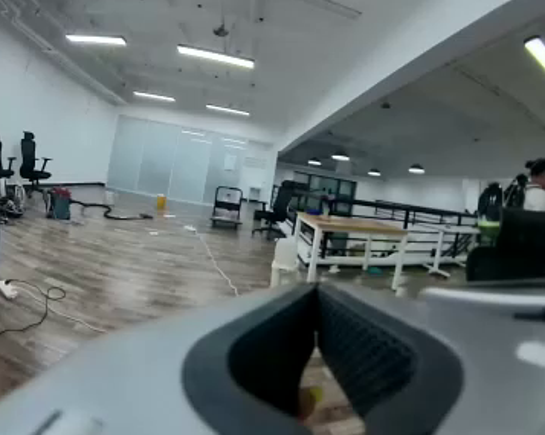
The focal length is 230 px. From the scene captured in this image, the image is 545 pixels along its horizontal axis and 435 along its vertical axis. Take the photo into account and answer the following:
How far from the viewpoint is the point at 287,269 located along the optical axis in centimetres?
186.6

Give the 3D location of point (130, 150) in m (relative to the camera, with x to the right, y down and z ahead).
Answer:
(-3.943, -1.673, 5.798)

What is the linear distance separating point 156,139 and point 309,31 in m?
4.775

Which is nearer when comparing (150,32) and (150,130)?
(150,32)

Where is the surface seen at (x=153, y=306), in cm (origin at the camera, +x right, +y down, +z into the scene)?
(-89.9, 68.6, 169.9)

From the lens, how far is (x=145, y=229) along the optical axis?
11.407ft

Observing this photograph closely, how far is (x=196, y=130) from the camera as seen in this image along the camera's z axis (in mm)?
5743

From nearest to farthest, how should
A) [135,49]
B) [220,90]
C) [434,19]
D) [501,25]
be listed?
[501,25] → [434,19] → [135,49] → [220,90]

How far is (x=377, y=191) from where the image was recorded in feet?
17.163

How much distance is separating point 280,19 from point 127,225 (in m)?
3.961

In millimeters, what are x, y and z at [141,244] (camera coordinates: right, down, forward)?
(-1658, 389, 2852)

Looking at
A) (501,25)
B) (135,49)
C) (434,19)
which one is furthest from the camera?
(135,49)

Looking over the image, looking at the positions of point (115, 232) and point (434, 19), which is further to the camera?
point (115, 232)

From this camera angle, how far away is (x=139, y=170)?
584.8 cm

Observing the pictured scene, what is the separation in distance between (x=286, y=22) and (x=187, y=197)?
4633 millimetres

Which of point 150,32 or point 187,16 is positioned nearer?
point 187,16

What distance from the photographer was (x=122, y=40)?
2627 mm

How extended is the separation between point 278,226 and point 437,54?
405.3cm

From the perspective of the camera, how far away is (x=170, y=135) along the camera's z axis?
18.848 feet

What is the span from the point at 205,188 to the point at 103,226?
9.794 feet

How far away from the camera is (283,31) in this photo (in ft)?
9.786

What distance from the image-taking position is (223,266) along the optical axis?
8.908 ft

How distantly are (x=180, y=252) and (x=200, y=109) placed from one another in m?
4.372
